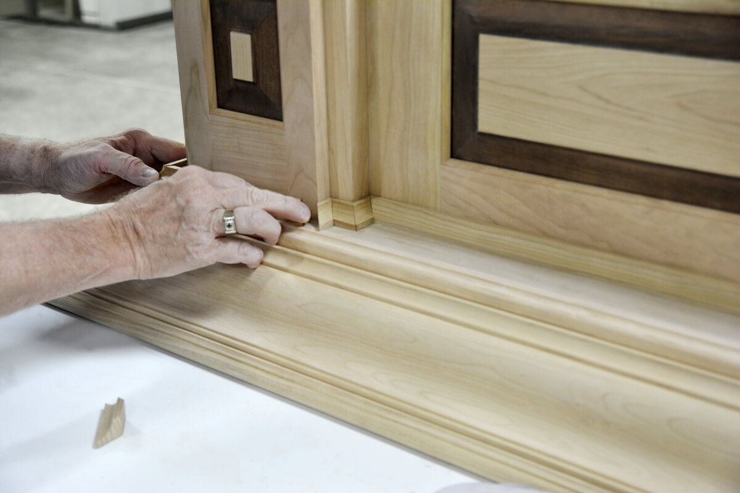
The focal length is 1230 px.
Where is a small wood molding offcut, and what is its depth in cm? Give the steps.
Pixel: (110, 423)
Opposite edges: (98, 448), (121, 399)
Apparent span = √((121 − 98)² + (448 − 399)²) = 54 px
True span ≈ 4.6 cm
Depth = focal length × true span / apparent span = 1230 × 4.6 / 54 = 104.8 cm
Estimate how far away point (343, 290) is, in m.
1.09
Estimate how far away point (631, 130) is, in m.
0.99
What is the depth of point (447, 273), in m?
1.04
